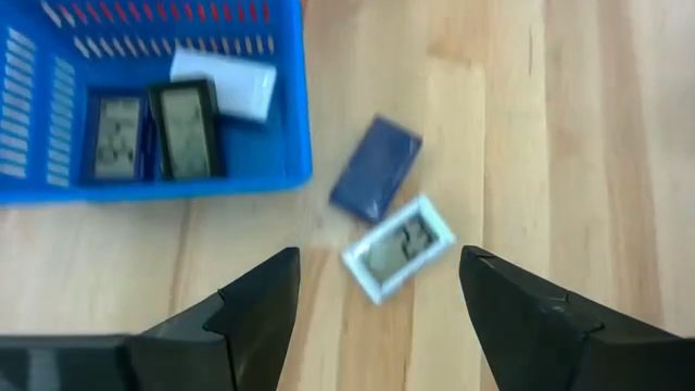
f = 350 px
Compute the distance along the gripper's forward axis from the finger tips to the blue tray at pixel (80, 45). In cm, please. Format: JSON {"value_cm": 12.9}
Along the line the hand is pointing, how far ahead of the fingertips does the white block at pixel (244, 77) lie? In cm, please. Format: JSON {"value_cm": 13.1}
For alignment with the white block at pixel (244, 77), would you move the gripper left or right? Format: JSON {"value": "left"}
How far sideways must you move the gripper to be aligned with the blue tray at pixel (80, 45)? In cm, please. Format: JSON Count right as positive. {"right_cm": -17.1}
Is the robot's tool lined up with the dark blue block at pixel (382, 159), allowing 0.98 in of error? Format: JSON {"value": true}
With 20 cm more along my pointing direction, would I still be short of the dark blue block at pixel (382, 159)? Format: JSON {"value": false}
